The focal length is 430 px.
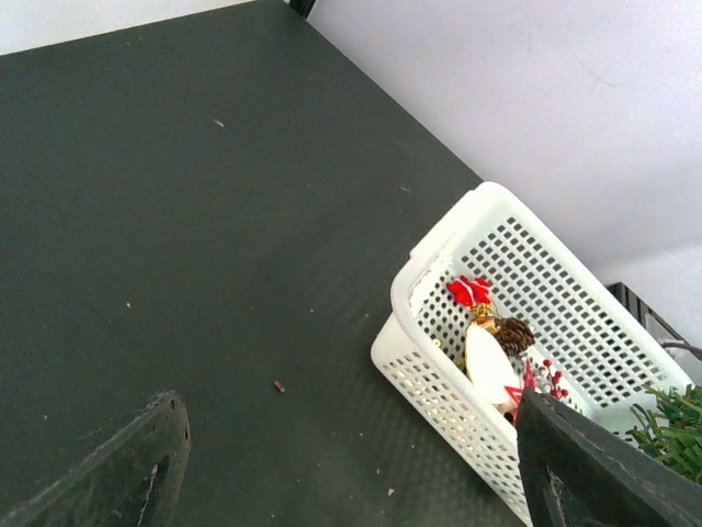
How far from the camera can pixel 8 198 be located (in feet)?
0.995

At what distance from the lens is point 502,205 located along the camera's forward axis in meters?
0.472

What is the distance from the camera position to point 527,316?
0.507 metres

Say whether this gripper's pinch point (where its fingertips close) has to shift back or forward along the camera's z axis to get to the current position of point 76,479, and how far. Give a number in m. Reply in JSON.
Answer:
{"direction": "back", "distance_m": 0.037}

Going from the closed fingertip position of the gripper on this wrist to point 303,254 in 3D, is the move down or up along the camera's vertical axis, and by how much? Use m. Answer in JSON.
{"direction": "up", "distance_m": 0.045}

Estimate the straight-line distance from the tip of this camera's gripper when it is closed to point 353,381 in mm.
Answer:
284

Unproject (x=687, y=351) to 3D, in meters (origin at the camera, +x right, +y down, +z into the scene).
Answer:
(0.586, 0.149, 0.745)

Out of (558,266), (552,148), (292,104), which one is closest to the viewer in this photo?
(558,266)

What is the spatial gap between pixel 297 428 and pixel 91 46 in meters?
0.407

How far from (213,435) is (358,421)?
0.118 metres

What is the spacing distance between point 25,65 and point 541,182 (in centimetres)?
69.4

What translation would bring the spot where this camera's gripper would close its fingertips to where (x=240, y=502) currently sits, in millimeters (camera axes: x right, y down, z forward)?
(-74, 122, 186)

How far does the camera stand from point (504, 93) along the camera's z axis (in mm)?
666

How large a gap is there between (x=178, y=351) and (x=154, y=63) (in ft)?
1.034

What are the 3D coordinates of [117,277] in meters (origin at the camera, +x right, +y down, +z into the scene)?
(-0.173, 0.008, 0.315)

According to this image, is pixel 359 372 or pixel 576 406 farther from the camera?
pixel 576 406

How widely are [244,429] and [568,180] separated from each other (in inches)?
25.04

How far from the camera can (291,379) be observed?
0.344m

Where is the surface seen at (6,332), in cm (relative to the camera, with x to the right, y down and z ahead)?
(-21.4, 4.0, 26.3)

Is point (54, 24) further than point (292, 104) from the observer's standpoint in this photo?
No

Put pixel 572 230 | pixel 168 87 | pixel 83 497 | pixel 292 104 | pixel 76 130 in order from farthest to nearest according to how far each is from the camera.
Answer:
pixel 572 230
pixel 292 104
pixel 168 87
pixel 76 130
pixel 83 497

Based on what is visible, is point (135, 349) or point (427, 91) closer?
point (135, 349)

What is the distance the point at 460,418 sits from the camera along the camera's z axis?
0.336m

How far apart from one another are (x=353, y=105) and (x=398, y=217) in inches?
7.47

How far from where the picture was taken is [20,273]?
0.928 ft

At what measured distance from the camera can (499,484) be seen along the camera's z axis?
0.362m

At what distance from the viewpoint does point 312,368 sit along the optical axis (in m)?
0.359
